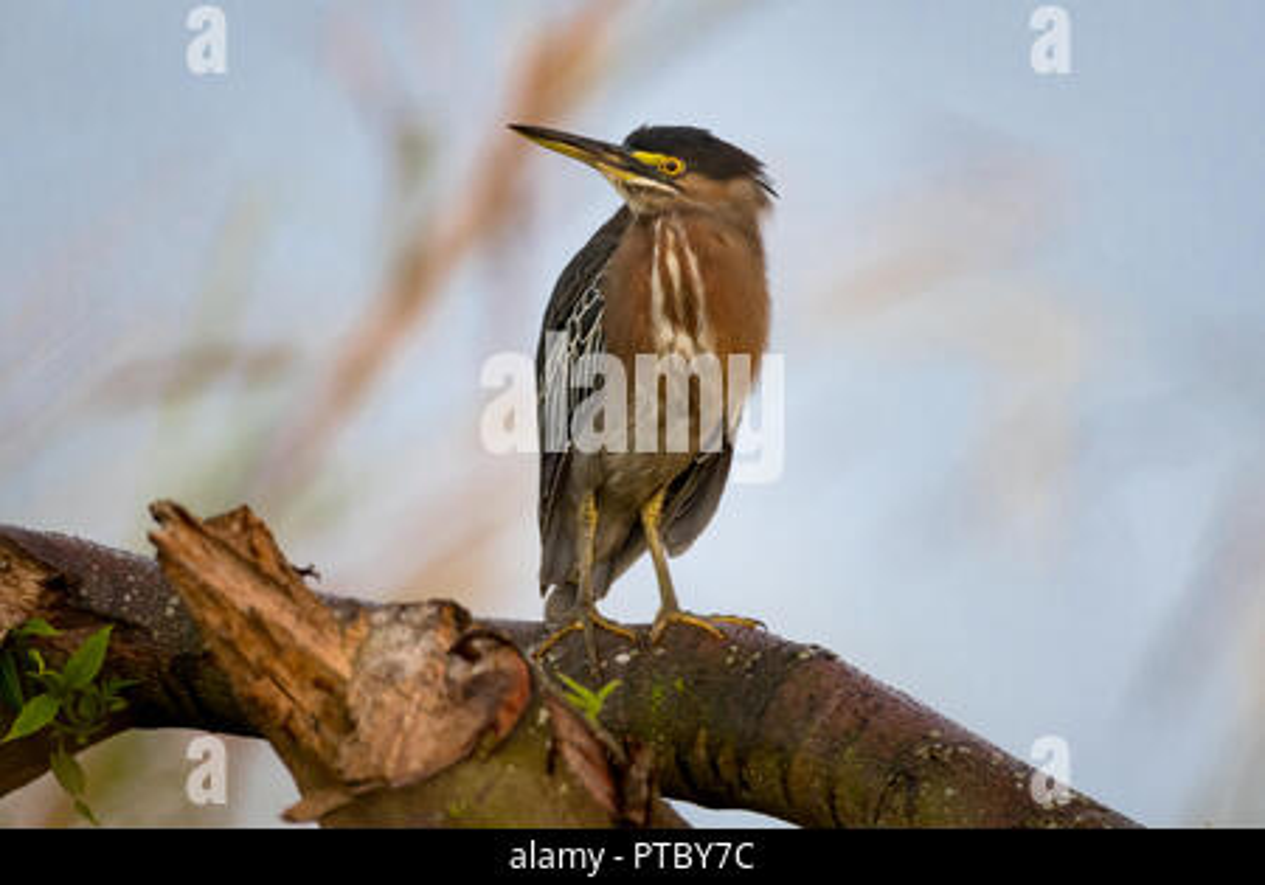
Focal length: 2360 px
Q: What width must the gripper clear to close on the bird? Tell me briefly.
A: To fit around the bird, the fingers should spread 11.0 cm.
